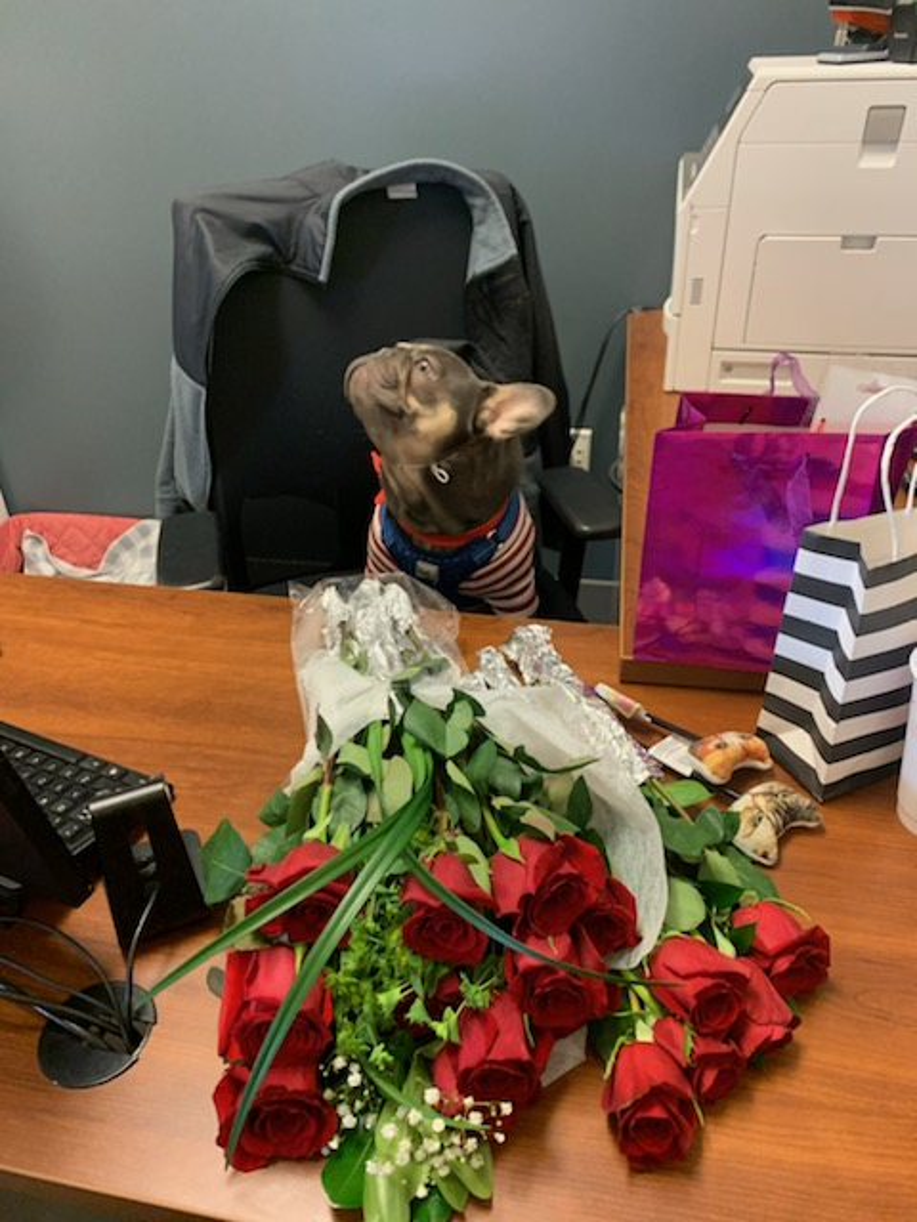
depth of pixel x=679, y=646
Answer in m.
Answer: 1.37 metres
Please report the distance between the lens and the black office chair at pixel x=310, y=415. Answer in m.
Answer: 1.88 metres
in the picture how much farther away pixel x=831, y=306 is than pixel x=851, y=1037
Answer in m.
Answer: 0.70 metres
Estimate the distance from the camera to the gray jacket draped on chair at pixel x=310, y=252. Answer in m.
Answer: 1.78 metres
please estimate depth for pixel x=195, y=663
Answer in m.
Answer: 1.44 metres
